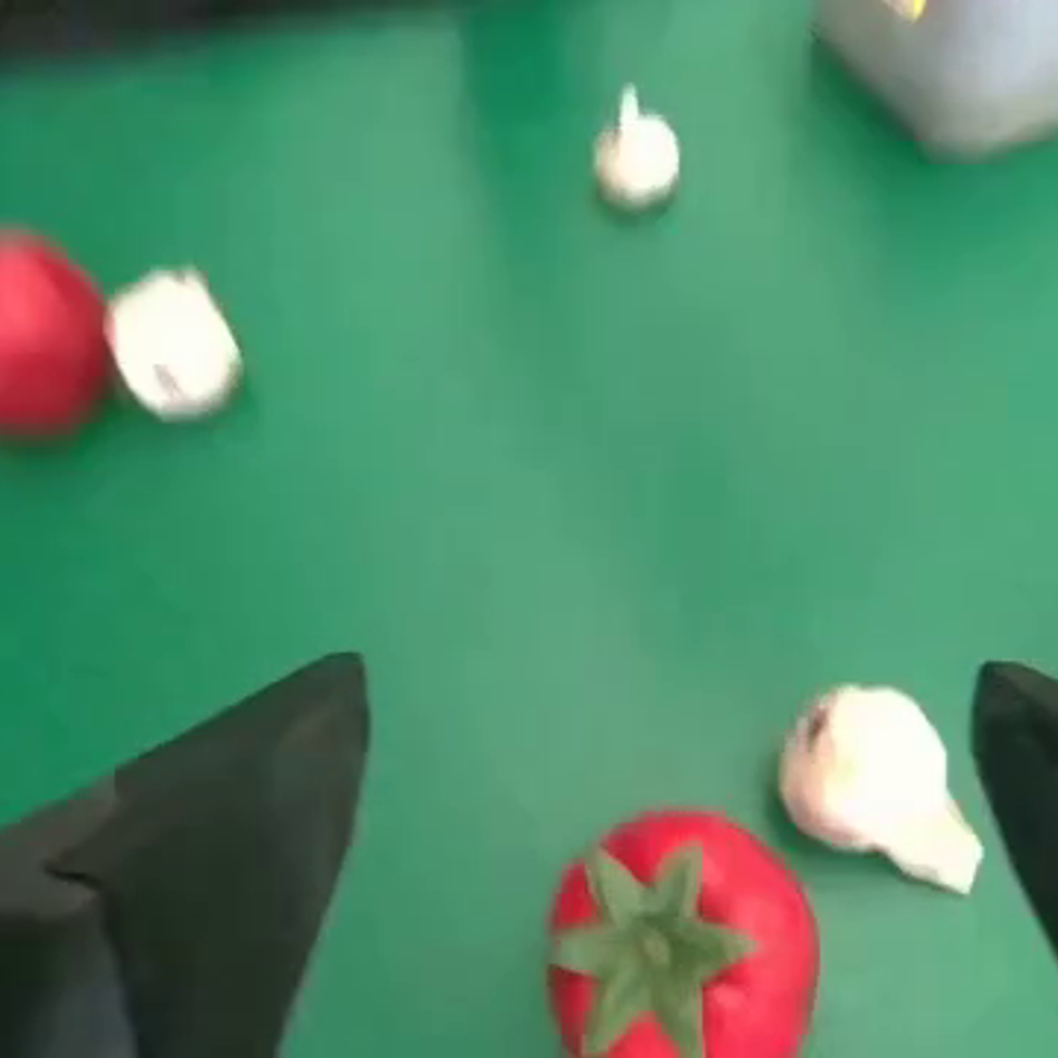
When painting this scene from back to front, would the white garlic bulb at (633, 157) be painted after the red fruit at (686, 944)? No
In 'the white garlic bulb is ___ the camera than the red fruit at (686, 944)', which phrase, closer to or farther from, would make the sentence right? Farther from
